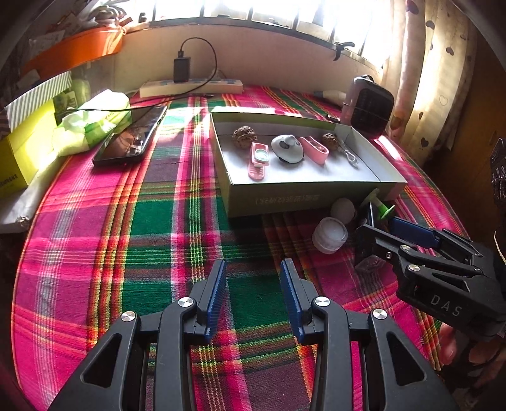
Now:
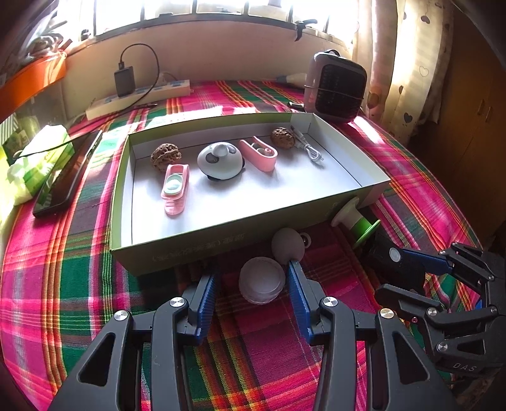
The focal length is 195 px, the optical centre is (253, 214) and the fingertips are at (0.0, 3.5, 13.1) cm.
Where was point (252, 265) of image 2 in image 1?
[326, 221]
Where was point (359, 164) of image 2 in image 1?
[385, 169]
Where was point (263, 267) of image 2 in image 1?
[333, 224]
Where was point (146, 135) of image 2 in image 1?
[224, 117]
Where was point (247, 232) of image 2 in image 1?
[321, 194]
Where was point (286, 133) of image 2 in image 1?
[333, 138]
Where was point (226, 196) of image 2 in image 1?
[294, 173]
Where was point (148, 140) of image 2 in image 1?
[225, 121]
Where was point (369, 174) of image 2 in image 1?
[391, 177]
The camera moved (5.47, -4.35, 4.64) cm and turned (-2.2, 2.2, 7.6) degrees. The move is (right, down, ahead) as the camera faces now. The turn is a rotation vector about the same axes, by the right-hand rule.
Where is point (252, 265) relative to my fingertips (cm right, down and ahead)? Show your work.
Match in image 1: (326, 221)
Lens distortion: small
Corrected for the turn = (326, 221) rotated by (2.2, -2.2, -7.6) degrees = (317, 204)
Parallax in x = 317 - 252 = 65 px
Pixels from centre = 317 - 253 = 64 px
Depth = (focal length * move right - pixels from centre * move ahead) / parallax = (195 * 5.47 - 64 * 4.64) / 65 = (1066.65 - 296.96) / 65 = 769.69 / 65 = 11.8 cm
Right of the camera = (x - centre x) * depth / focal length = (252 - 253) * 11.8 / 195 = -0.1 cm
Down from the camera = (y - centre y) * depth / focal length = (265 - 214) * 11.8 / 195 = 3.1 cm
From the fingertips = (right, down, depth) - fingertips = (-0.1, 3.1, 11.8) - (0.0, 3.5, 13.1) = (-0.1, -0.4, -1.3) cm
Between the fingers? yes
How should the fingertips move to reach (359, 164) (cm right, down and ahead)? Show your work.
Match in image 1: (385, 169)
Lens distortion: too large to triangulate
Depth: about 19.7 cm
Right of the camera: about 12.4 cm
Down from the camera: about -5.8 cm
From the fingertips = (right, down, depth) - fingertips = (12.4, -5.8, 19.7) - (0.0, 3.5, 13.1) = (12.4, -9.3, 6.6) cm
Between the fingers? no
